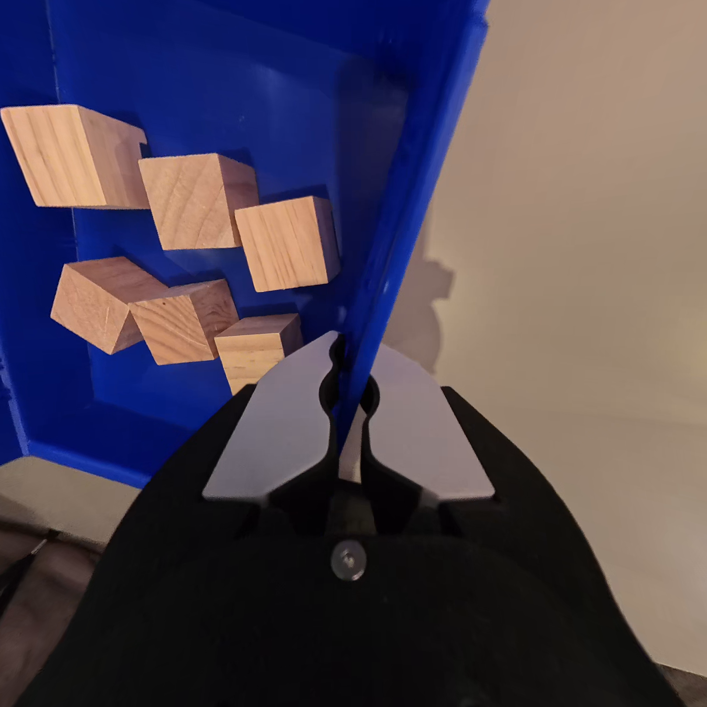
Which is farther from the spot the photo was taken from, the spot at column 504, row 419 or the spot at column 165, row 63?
That would be the spot at column 504, row 419.
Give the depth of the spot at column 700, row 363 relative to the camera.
The camera is 7.1 inches from the spot at column 700, row 363.
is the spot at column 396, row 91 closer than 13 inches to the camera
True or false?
true
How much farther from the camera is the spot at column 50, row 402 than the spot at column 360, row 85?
2.5 inches farther.
